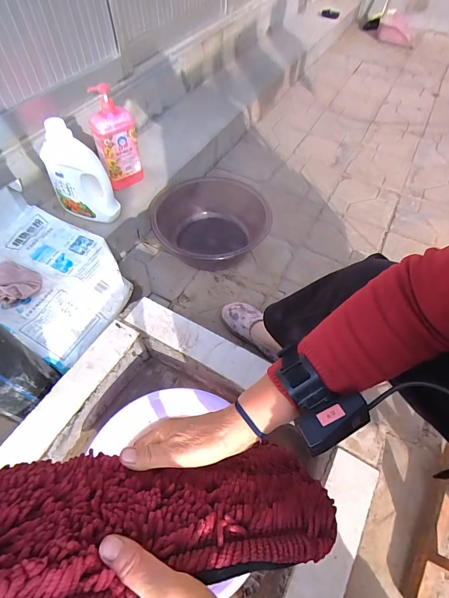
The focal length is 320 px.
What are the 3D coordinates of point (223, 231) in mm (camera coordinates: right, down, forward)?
(-5, -235, 1116)

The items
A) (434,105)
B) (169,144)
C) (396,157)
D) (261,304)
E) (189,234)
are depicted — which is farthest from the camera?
(434,105)

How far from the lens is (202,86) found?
1.404 metres

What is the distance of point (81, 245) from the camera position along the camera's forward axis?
34.56 inches

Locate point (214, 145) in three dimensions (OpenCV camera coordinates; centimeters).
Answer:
(-3.9, -60.2, 126.2)

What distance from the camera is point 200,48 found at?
1290 mm

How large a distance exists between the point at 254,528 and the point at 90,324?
646 mm

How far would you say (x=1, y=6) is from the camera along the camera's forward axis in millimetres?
718

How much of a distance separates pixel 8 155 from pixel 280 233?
2.688 ft

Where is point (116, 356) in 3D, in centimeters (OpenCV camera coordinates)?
(-23.4, 12.5, 70.0)

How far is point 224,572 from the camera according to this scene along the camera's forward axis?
26.5cm

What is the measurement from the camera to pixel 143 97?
1150 millimetres

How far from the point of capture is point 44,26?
0.815 m

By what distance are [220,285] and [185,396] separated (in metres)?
0.395

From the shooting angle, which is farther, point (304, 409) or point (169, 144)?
point (169, 144)

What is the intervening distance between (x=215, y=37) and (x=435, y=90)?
1345 mm

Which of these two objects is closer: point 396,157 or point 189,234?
point 189,234

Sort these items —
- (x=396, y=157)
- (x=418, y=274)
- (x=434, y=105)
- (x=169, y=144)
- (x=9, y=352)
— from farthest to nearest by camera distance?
(x=434, y=105), (x=396, y=157), (x=169, y=144), (x=9, y=352), (x=418, y=274)

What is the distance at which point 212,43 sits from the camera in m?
1.334

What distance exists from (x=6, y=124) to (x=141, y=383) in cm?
73.3

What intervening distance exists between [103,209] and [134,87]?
51.3cm

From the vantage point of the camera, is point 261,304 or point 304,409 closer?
point 304,409

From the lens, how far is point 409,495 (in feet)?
2.194
